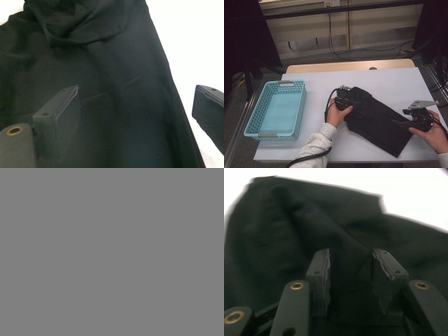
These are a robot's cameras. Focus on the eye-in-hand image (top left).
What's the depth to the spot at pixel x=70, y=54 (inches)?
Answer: Roughly 7.4 inches from the viewpoint.
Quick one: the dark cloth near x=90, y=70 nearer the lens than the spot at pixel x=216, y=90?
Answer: no
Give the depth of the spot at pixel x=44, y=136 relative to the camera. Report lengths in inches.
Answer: Somewhere near 2.6 inches.
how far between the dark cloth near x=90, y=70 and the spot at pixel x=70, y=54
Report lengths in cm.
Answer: 3.8 centimetres or so.
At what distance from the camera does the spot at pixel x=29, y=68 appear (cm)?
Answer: Roughly 18.7 centimetres.
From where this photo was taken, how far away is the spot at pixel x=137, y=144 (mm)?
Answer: That's 119 millimetres.
